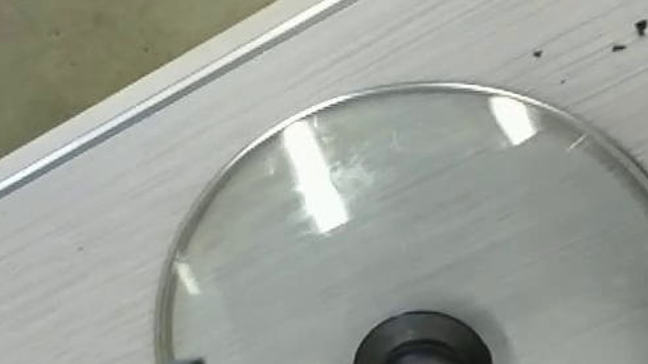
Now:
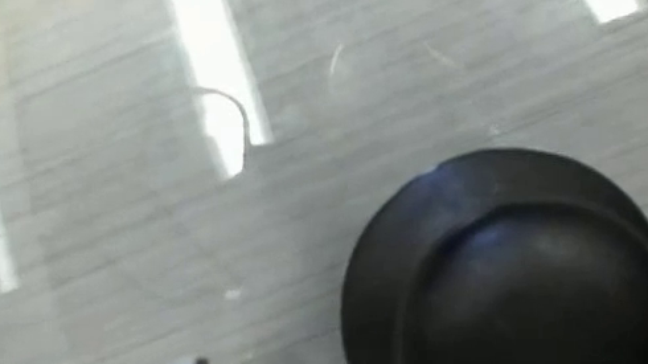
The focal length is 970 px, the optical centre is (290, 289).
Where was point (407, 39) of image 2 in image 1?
[385, 240]
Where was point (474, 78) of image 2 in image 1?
[417, 255]
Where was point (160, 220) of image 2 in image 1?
[282, 323]
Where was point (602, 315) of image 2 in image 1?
out of view
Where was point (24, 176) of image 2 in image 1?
[221, 309]
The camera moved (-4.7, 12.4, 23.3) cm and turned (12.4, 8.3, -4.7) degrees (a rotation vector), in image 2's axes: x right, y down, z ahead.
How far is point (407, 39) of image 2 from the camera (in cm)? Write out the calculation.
In image 1: (385, 240)
Lens distortion: small
With the camera's turn undone = (385, 240) rotated by (-12.4, -8.3, 4.7) degrees = (239, 454)
Shift in y = 454 - 39 = 415 px
Pixels from centre = 454 - 289 = 165 px
Depth = (focal length * move down - pixels from centre * move ahead) / shift = (970 * 12.4 - 165 * 23.3) / 415 = (12028 - 3844.5) / 415 = 8183.5 / 415 = 19.7 cm
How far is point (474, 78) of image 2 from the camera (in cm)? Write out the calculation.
In image 1: (417, 255)
Lens distortion: small
With the camera's turn undone = (417, 255) rotated by (-12.4, -8.3, 4.7) degrees = (270, 471)
Shift in y = 471 - 78 = 393 px
Pixels from centre = 471 - 289 = 182 px
Depth = (focal length * move down - pixels from centre * move ahead) / shift = (970 * 12.4 - 182 * 23.3) / 393 = (12028 - 4240.6) / 393 = 7787.4 / 393 = 19.8 cm
